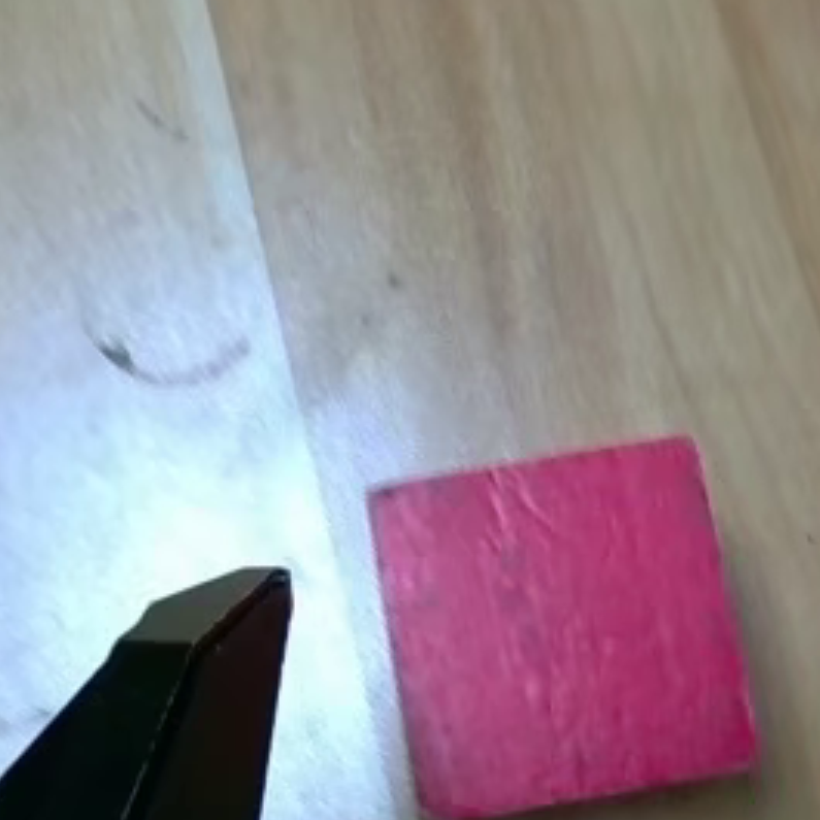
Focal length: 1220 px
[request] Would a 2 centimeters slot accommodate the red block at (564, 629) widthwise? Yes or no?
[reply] no
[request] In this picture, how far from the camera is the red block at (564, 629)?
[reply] 14.1 centimeters
